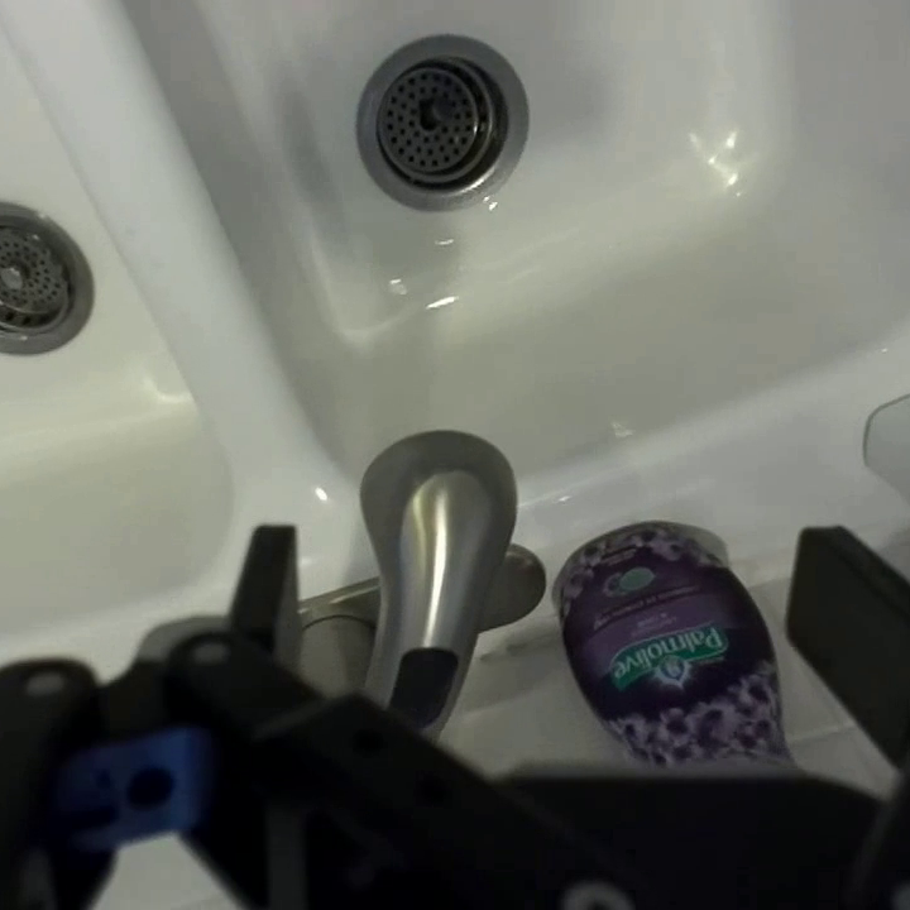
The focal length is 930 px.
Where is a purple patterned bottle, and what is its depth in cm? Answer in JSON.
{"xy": [667, 642], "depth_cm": 46.7}
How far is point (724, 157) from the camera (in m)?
0.626
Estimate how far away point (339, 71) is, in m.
0.589
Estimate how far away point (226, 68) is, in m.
0.565
